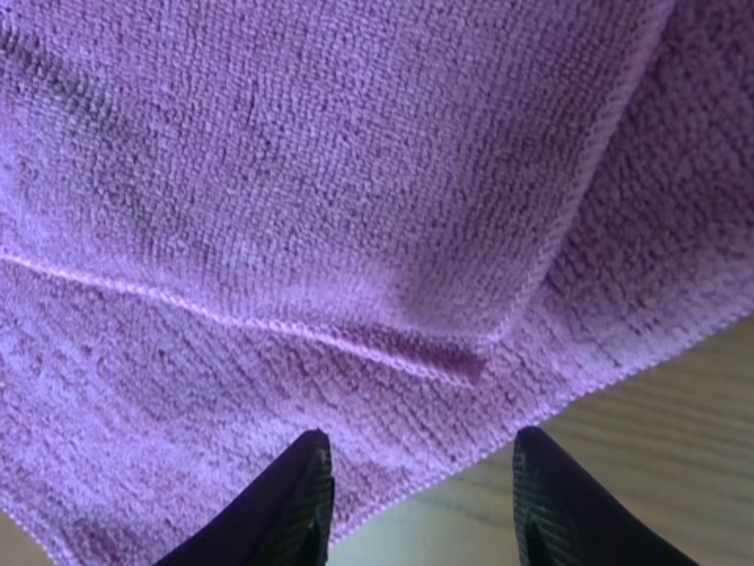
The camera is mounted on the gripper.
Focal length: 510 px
<question>Right or left: which way to slide the gripper toward the cloth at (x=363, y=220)?</question>
<answer>Left.</answer>
<question>find the forward offset of the cloth from the fingertips along the approach axis</question>
<answer>33 mm.</answer>
<question>I want to point straight at the cloth. In my camera view, up or down?</question>
<answer>Up.</answer>
